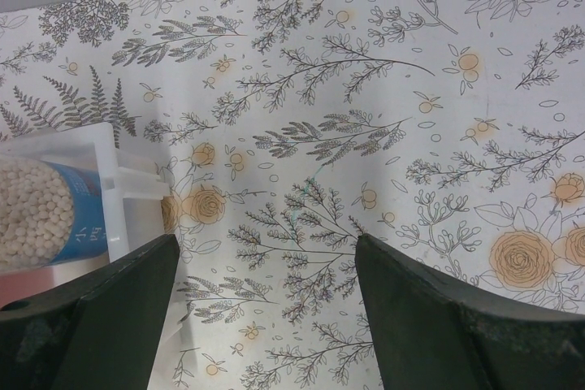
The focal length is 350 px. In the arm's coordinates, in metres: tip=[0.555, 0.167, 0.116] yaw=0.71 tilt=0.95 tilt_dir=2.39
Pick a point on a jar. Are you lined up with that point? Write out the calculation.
Jar: pixel (10, 207)
Spot straight below the gripper: (289, 233)
Gap right in the image ≈ -0.105 m
Gap up in the image ≈ 0.015 m
Image right, in the arm's axes = (cos(yaw), sin(yaw)) = (cos(0.71), sin(0.71)) = (0.758, 0.652)
Image up, in the arm's axes = (-sin(yaw), cos(yaw)) = (-0.652, 0.758)
Move = gap right × image right + gap up × image up = -0.105 × (0.758, 0.652) + 0.015 × (-0.652, 0.758) = (-0.089, -0.057) m
Target = tip + move = (0.555, 0.167) + (-0.089, -0.057) = (0.466, 0.110) m
Distance to move = √((-0.089)² + (-0.057)²) = 0.106 m
Lined up (within 0.02 m)? 0.106 ≥ 0.02, so no
